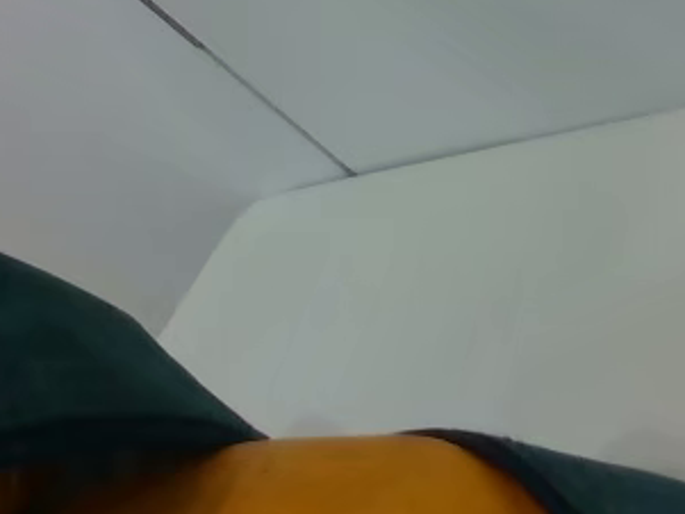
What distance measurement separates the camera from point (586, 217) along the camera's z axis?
1.708 feet

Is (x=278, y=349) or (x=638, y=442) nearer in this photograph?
(x=638, y=442)

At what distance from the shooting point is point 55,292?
0.257m

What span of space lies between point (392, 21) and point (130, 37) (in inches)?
6.31

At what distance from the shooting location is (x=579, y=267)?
50.4 centimetres

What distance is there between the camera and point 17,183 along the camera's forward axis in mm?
900

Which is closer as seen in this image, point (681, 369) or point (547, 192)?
point (681, 369)

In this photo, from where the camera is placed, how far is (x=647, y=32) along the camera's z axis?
0.465 meters

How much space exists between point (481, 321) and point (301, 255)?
0.675ft

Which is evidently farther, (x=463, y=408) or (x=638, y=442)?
(x=463, y=408)

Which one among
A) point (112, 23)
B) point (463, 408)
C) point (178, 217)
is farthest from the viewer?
point (178, 217)

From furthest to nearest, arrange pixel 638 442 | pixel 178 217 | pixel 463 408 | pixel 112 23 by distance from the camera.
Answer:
pixel 178 217 → pixel 112 23 → pixel 463 408 → pixel 638 442

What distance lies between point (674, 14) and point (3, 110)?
0.453 m

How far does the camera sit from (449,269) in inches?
23.04

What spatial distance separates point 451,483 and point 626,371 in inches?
9.74

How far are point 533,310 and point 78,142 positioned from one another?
358mm

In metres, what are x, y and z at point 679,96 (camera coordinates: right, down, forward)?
(0.121, -0.058, 0.489)

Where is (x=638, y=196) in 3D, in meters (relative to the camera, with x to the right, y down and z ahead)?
(0.108, -0.022, 0.500)

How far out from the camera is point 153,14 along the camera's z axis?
0.607 metres

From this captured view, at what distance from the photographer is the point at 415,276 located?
0.606 m

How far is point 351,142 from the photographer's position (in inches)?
24.97

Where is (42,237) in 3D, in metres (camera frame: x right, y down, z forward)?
(-0.212, -0.014, 0.988)

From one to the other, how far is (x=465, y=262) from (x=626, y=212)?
0.318 feet
